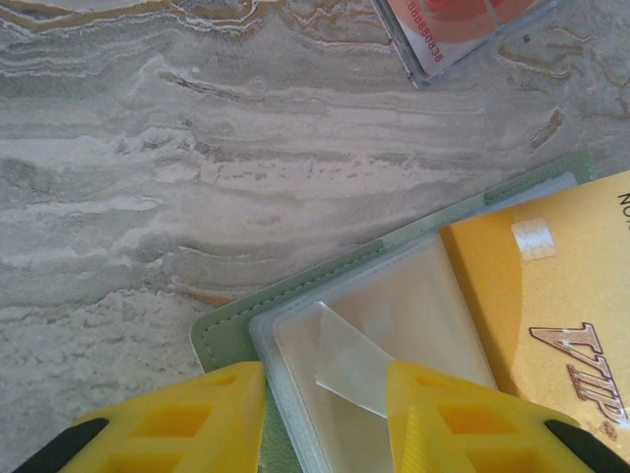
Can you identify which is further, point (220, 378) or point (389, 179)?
point (389, 179)

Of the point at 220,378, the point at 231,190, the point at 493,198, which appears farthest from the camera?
the point at 493,198

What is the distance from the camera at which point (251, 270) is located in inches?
4.00

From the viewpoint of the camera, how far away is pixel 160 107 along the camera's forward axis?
97 mm

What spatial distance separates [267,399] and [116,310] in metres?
0.041

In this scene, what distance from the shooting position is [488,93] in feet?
0.461

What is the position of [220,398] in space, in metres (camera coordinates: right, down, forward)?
(-0.018, 0.030, 0.071)

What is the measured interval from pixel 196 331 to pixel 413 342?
0.188ft

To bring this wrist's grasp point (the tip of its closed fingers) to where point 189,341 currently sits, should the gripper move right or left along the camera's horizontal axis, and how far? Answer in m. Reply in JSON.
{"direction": "left", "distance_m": 0.033}

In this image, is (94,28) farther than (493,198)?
No

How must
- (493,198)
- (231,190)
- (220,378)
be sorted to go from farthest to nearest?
(493,198), (231,190), (220,378)

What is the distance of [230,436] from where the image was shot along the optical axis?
6.3 centimetres

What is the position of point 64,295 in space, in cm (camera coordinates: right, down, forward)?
(-5.7, 1.3, 8.6)

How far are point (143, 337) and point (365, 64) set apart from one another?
0.101m

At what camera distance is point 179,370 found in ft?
0.304

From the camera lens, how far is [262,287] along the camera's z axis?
0.336 feet

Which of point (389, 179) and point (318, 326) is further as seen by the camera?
point (389, 179)

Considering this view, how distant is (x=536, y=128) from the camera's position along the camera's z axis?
14.8 cm

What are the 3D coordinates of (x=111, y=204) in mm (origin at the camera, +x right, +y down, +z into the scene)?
(-49, -8, 91)

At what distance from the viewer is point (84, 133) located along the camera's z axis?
0.090 meters

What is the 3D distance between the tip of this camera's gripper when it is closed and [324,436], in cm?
1.3

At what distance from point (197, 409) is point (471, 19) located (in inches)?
4.76

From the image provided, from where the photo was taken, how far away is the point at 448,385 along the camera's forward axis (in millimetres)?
75

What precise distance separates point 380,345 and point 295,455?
3.5 cm

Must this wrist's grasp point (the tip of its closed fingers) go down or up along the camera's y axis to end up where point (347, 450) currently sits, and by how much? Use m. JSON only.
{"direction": "down", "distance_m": 0.018}

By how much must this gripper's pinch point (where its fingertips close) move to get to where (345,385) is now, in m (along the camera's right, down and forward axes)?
(0.005, 0.002, 0.003)

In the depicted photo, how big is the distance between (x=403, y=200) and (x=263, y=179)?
0.045 metres
